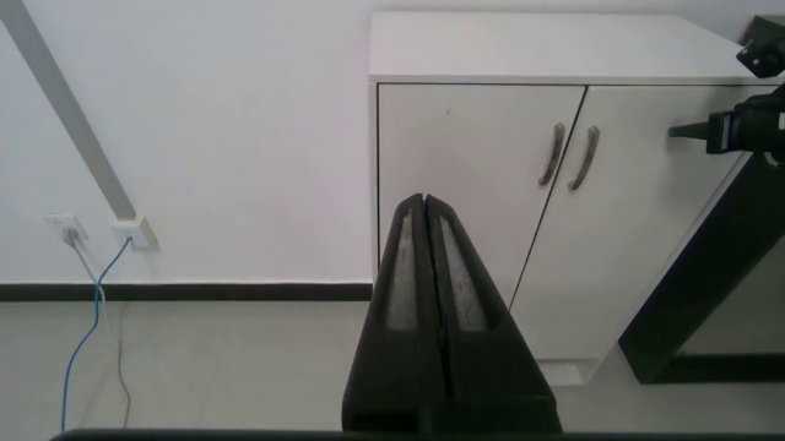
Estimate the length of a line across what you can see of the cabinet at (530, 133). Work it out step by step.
Actual size ≈ 65.1 cm
Endpoints: (372, 21), (684, 242)
Size in pixels = sqrt((684 - 372)^2 + (242 - 21)^2) = 382 px
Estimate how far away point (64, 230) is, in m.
1.03
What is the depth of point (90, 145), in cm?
86.2
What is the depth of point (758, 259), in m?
0.72
